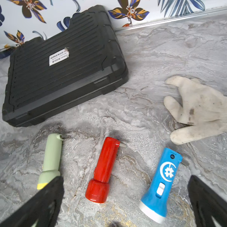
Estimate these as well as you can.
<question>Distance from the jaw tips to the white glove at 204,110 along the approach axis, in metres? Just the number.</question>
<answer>0.183</answer>
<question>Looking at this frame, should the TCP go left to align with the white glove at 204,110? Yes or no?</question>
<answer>No.</answer>
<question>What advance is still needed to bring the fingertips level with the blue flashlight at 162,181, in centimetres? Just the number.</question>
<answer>9.5</answer>
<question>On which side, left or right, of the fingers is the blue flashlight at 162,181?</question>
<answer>right</answer>
